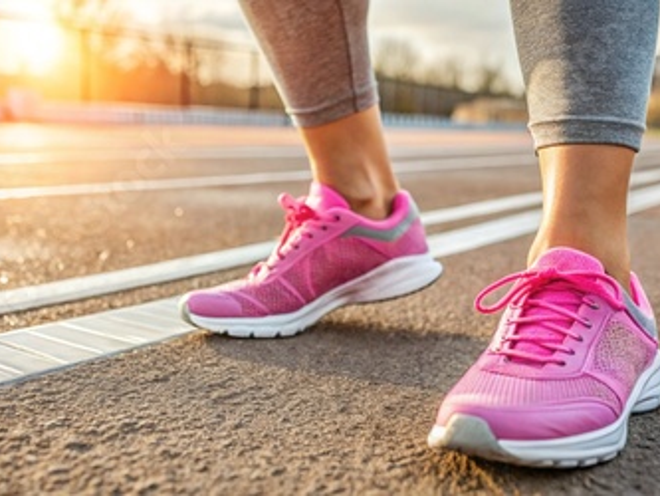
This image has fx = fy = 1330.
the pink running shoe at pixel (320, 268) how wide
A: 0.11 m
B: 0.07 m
A: 0.11 m

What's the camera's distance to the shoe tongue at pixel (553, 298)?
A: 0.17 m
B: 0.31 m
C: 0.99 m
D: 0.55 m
C: 0.99 m

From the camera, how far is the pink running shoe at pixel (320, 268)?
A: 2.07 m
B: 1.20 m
B: 1.20 m

